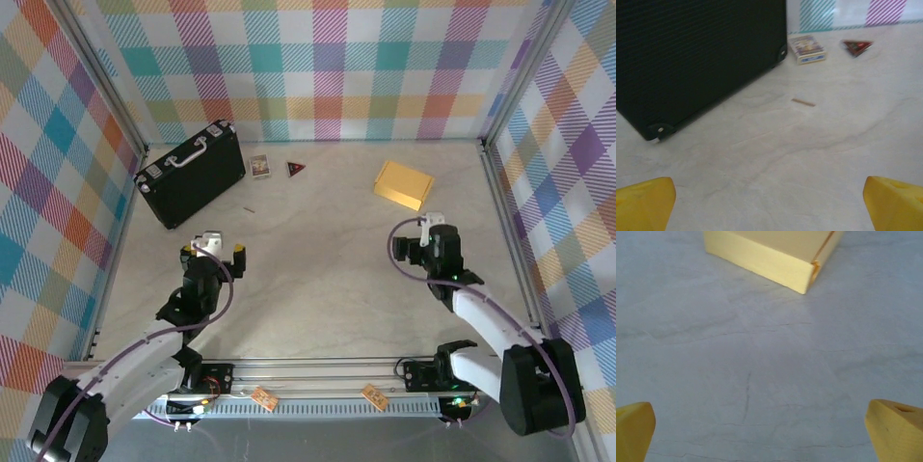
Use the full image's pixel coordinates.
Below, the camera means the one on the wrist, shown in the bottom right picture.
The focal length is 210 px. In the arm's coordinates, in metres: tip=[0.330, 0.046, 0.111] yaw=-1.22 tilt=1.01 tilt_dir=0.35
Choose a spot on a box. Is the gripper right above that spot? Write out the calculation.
Box: at (775, 243)
Where the gripper would land: (758, 436)
Offset right in the picture ~ 0.020 m
Offset up in the picture ~ 0.188 m
Picture right, in the arm's axes = (cos(yaw), sin(yaw)) = (cos(-1.22), sin(-1.22)) = (0.344, -0.939)
Picture up, in the arm's axes = (-sin(yaw), cos(yaw)) = (0.939, 0.344)
Move = offset right * picture right + offset up * picture up = 0.020 * (0.344, -0.939) + 0.188 * (0.939, 0.344) = (0.183, 0.046) m
New position = tip + move = (0.330, 0.046) + (0.183, 0.046) = (0.513, 0.092) m
Length of the move = sqrt(0.183**2 + 0.046**2) = 0.189 m
Lined up (within 0.02 m)? 0.189 >= 0.02, so no
